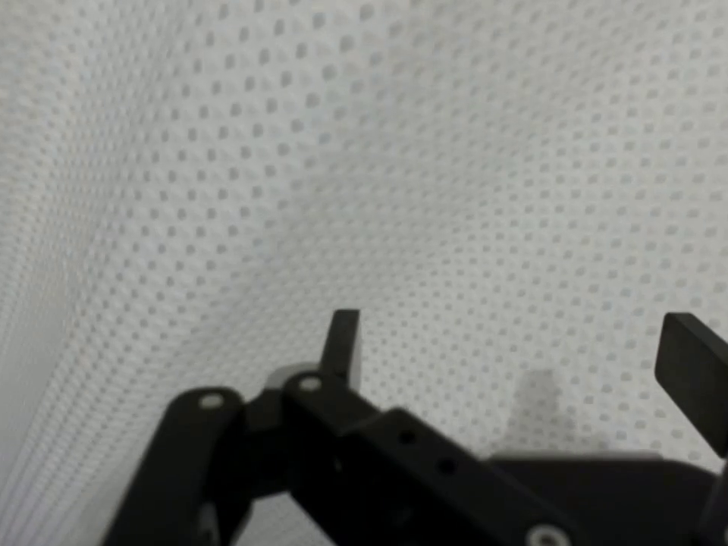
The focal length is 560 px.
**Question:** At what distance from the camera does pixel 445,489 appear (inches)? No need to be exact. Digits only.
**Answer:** 3

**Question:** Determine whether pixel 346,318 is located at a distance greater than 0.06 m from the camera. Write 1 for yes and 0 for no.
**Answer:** 1

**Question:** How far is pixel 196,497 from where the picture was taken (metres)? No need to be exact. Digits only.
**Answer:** 0.09

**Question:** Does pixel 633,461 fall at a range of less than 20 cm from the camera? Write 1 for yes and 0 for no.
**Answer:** 1

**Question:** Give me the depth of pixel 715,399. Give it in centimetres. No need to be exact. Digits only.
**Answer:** 13

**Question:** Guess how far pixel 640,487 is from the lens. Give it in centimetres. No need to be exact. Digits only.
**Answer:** 9

